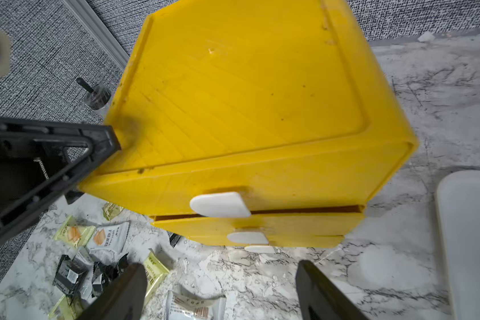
how far left-right is the whitish packet at x=194, y=313 relative to the hand Answer: left 3.7 centimeters
How deep is the whitish packet at x=194, y=313 relative to the fingertips, in the gripper's pointing direction? Answer: 8.5 centimeters
